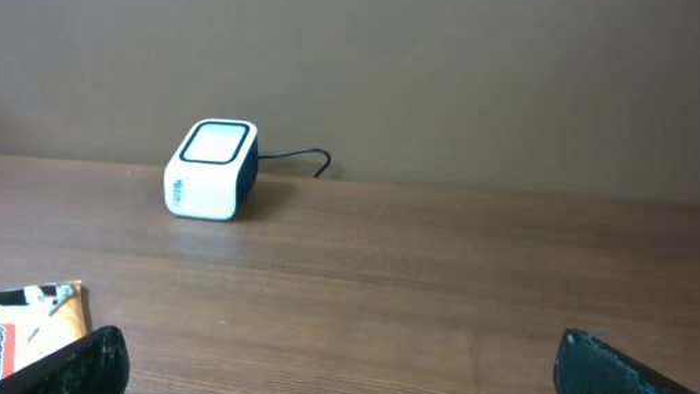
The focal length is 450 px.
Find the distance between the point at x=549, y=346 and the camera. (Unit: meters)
about 0.359 m
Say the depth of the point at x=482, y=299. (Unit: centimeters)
about 40.8 cm
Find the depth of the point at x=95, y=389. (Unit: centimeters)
about 8.3 cm
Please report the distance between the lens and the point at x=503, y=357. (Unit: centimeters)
about 34.7 cm
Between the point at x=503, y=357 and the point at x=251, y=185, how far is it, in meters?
about 0.357 m
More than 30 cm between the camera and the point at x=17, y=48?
yes
